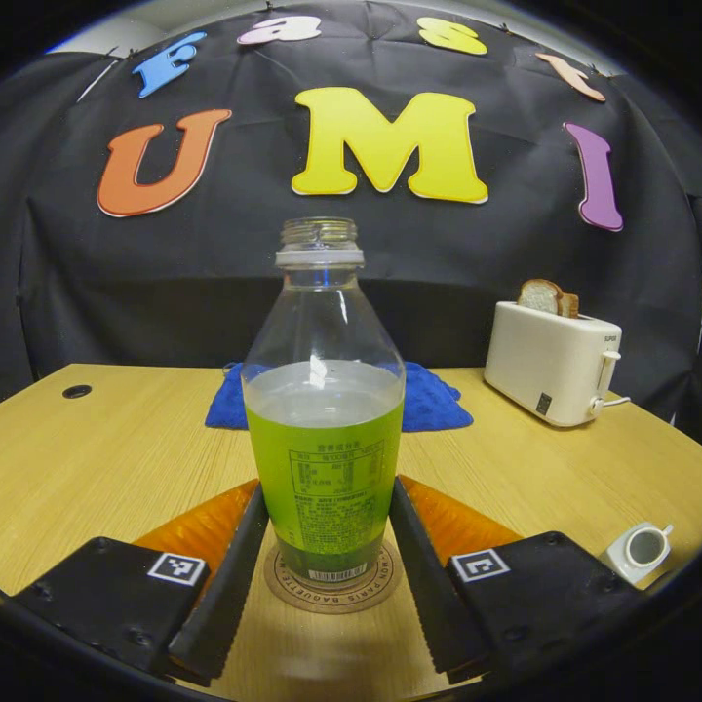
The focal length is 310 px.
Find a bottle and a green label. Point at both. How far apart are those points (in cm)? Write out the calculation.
Bottle: pixel (322, 369), depth ≈ 8.9 cm
Green label: pixel (327, 466), depth ≈ 8.7 cm
Offset in the image plane ≈ 3.3 cm
Depth offset = 8.9 - 8.7 = 0.2 cm
Total distance = √(offset in the image plane² + depth offset²) = √(3.3² + 0.2²) = 3.3 cm
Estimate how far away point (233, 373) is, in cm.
44.1
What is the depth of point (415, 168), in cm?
37.5
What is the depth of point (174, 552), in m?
0.072
